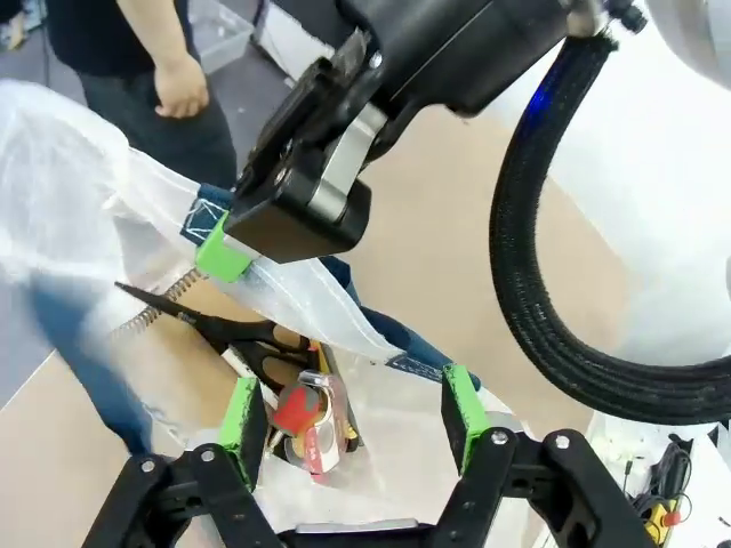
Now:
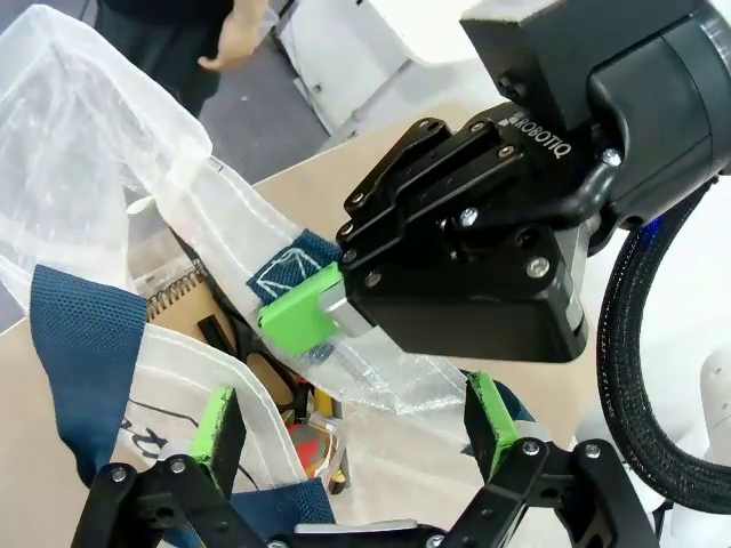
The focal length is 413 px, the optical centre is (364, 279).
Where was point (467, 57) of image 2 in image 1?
hidden
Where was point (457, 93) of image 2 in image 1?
hidden
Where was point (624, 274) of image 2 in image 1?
[499, 186]
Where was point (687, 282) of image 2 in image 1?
[702, 191]
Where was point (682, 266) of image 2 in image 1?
[693, 175]
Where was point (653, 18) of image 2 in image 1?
out of view
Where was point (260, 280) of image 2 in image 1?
moved
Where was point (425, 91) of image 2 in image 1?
hidden
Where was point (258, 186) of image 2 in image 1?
hidden
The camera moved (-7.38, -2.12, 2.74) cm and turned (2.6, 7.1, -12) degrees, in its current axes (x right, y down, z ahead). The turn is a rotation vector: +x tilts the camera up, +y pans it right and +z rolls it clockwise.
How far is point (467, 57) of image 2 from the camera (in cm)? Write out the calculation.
Same point in image 1: hidden, so can't triangulate
Depth: about 81.5 cm
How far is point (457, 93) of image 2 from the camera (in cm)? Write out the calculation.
Same point in image 1: hidden, so can't triangulate
Depth: about 122.4 cm
